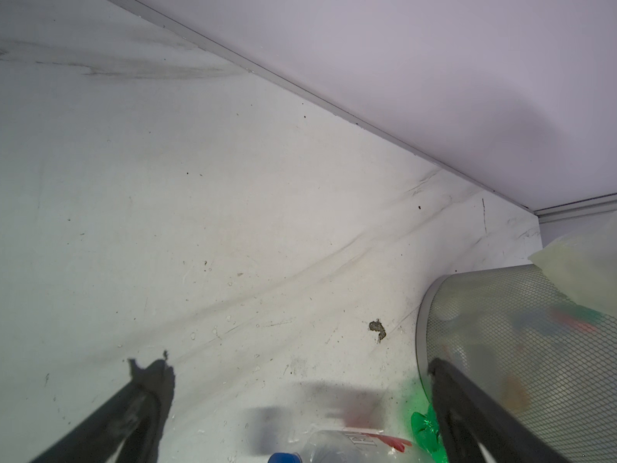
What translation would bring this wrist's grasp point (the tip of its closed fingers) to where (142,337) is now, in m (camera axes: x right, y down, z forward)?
(-0.135, 0.032, 0.117)

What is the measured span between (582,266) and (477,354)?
138 mm

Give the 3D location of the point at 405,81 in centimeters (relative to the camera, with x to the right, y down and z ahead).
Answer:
(13.2, -19.2, 35.5)

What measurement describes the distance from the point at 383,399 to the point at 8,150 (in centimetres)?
42.9

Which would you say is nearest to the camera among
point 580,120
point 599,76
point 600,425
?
point 600,425

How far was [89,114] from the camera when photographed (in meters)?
0.220

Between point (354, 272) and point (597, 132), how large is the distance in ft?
1.496

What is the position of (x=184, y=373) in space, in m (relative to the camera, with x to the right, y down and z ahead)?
(-0.107, 0.114, 0.223)

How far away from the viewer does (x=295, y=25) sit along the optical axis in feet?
0.958

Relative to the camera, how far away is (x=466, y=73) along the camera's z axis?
33.6cm

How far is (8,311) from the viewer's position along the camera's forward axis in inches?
6.94

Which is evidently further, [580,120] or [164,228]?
[580,120]

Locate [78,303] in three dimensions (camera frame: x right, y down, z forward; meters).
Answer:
(-0.175, 0.051, 0.196)

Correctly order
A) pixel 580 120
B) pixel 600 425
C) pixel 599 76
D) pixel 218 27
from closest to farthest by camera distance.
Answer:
pixel 600 425
pixel 218 27
pixel 599 76
pixel 580 120

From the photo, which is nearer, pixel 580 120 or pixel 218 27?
pixel 218 27

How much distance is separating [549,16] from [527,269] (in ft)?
0.828

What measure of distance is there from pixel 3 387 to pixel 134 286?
9.0 centimetres

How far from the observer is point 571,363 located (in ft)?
0.794

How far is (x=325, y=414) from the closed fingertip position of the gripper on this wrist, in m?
0.232

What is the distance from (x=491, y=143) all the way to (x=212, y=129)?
0.469 metres

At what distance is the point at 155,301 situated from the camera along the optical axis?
22.2cm

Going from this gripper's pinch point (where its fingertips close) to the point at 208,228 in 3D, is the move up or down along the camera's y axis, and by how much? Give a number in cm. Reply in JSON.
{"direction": "up", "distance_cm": 5.2}

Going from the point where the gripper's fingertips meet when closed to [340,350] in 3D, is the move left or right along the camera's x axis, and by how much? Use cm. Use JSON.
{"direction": "right", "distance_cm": 3.8}

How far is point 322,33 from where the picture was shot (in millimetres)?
299

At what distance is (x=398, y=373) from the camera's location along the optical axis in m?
0.347

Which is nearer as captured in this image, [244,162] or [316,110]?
[244,162]

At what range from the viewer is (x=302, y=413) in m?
0.271
